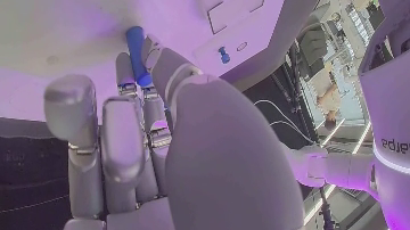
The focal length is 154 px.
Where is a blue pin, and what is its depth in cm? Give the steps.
Location: (136, 54)
Endpoints: (133, 26), (144, 88)
Size in the image = sqrt((144 - 133)^2 + (88 - 26)^2) = 63 px
Physical size: about 5.0 cm
Distance = focal length * physical size / size in the image = 154 * 5.0 / 63 = 12.2 cm
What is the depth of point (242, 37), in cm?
24.2
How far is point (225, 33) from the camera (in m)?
0.21
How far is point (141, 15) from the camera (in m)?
0.13
